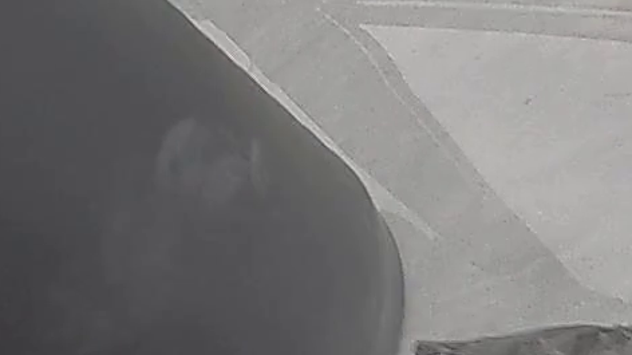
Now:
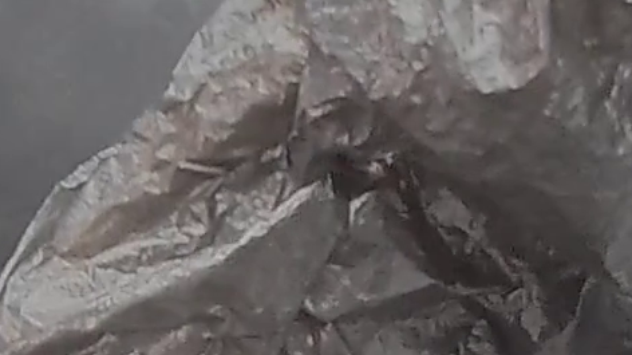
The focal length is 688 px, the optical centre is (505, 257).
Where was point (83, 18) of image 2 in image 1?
[182, 221]
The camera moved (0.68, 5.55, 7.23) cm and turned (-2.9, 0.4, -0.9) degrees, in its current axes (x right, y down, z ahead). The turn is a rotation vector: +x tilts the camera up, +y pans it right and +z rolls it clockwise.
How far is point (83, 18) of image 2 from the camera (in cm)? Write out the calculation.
Same point in image 1: (182, 221)
Lens distortion: too large to triangulate
Depth: about 22.5 cm
